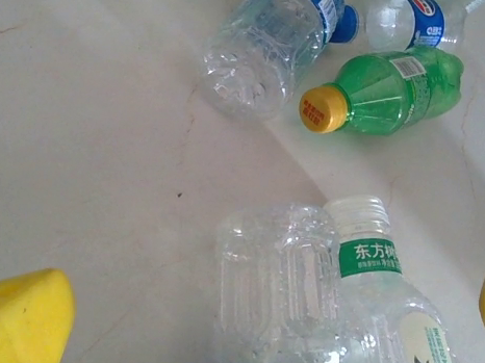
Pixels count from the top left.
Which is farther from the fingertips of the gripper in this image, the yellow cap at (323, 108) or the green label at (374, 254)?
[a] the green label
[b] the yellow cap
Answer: b
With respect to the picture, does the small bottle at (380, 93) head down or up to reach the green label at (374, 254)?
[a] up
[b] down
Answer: b
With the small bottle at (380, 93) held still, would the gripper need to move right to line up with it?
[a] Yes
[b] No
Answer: a
